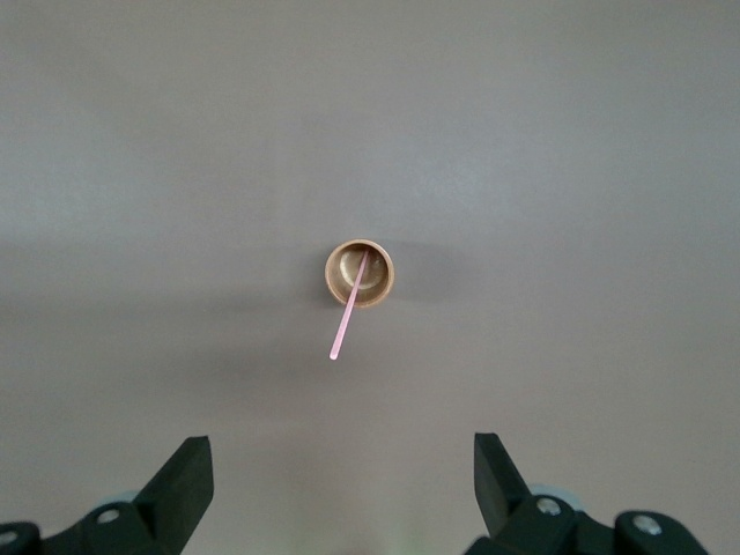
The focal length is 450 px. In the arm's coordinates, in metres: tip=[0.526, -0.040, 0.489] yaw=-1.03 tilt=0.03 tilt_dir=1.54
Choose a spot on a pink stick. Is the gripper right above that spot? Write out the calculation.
Pink stick: at (350, 301)
Spot straight below the gripper: (371, 293)
Error right in the image ≈ -0.025 m
Error up in the image ≈ -0.006 m
Image right, in the arm's axes = (cos(yaw), sin(yaw)) = (cos(-1.03), sin(-1.03)) = (0.515, -0.857)
Image up, in the arm's axes = (-sin(yaw), cos(yaw)) = (0.857, 0.515)
Move = error right × image right + error up × image up = -0.025 × (0.515, -0.857) + (-0.006) × (0.857, 0.515) = (-0.018, 0.018) m
Target = tip + move = (0.526, -0.040) + (-0.018, 0.018) = (0.508, -0.022) m
Length of the move = √((-0.018)² + 0.018²) = 0.025 m
Lined up (within 0.02 m)? 0.025 ≥ 0.02, so no
